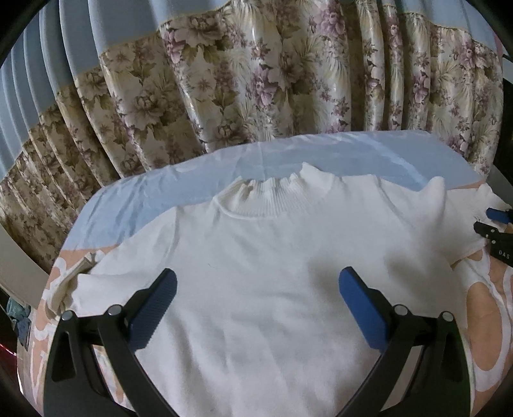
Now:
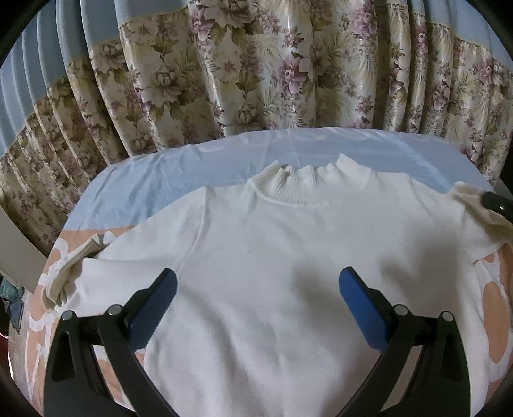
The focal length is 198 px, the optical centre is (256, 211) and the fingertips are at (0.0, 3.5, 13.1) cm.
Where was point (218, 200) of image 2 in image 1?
[186, 218]
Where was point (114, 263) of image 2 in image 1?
[104, 278]
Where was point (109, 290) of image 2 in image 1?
[100, 301]
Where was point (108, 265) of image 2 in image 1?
[98, 280]
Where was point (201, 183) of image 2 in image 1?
[176, 202]
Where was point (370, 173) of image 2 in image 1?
[333, 179]
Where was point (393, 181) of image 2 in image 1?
[359, 184]
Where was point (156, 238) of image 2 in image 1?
[136, 255]
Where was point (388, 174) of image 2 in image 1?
[353, 178]
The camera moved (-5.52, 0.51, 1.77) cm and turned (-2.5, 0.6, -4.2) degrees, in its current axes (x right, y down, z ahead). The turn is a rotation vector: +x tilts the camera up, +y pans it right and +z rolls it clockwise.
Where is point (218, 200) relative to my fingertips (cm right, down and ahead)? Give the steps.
In image 1: (186, 218)
Lens distortion: too large to triangulate
Depth by eye ≈ 26.8 cm
Right of the camera ≈ -5.3 cm
Down from the camera ≈ -1.5 cm
From the fingertips = (right, down, depth) − fingertips = (-5.3, -1.5, 26.8) − (0.0, 3.5, 13.1) = (-5.3, -5.0, 13.7) cm
Is that point where the fingertips would close? no
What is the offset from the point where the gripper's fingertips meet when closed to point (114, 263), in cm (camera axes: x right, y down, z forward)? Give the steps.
In image 1: (104, 278)
Lens distortion: too large to triangulate
Depth by eye ≈ 20.4 cm
Right of the camera ≈ -18.7 cm
Down from the camera ≈ 7.0 cm
From the fingertips = (right, down, depth) − fingertips = (-18.7, 7.0, 20.4) − (0.0, 3.5, 13.1) = (-18.7, 3.5, 7.3) cm
Is that point where the fingertips would close? no
